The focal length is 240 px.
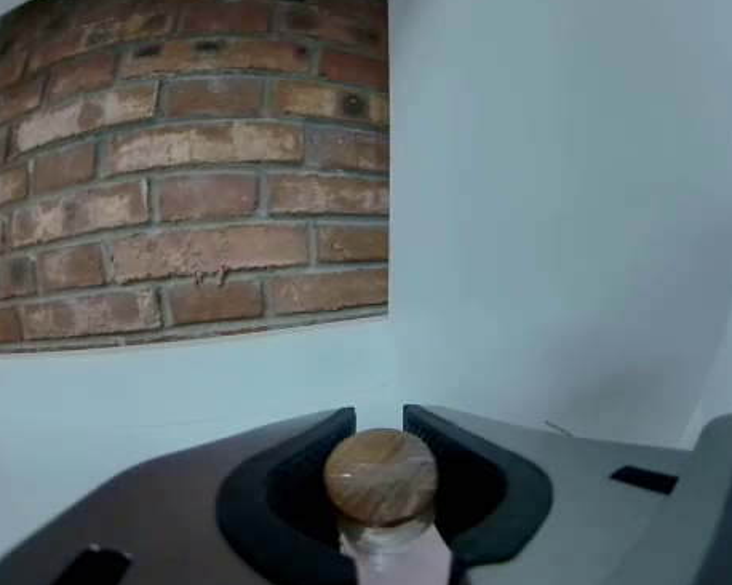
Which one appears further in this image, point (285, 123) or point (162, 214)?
point (285, 123)

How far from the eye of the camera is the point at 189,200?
0.22 m

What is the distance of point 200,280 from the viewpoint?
240mm

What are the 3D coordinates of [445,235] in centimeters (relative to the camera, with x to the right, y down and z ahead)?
(5.5, -4.0, 16.0)

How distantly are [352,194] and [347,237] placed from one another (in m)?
0.05

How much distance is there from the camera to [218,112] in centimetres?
20.5

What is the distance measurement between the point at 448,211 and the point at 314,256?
17.6 cm

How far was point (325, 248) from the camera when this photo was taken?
28.8 centimetres

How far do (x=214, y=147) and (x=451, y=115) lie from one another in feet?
0.78

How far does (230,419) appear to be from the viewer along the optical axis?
0.659ft

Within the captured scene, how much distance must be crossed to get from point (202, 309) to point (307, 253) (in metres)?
0.14

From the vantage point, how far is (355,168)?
27.9cm

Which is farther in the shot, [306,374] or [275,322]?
[275,322]

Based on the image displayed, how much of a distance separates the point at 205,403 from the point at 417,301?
0.717 feet

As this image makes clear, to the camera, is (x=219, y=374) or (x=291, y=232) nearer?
(x=219, y=374)

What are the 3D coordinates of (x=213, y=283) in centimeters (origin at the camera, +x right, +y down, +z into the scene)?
(-17.1, -1.0, 24.6)

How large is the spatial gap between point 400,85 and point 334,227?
16.9cm

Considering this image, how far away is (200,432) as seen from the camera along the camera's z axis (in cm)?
18.7

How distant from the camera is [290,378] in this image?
0.22m

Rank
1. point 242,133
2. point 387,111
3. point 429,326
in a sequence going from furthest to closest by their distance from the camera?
point 387,111 > point 242,133 > point 429,326

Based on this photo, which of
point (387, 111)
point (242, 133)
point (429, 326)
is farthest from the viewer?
point (387, 111)

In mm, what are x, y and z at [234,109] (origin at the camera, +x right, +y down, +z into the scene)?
(-147, -203, 211)

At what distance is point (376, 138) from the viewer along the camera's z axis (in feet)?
0.91
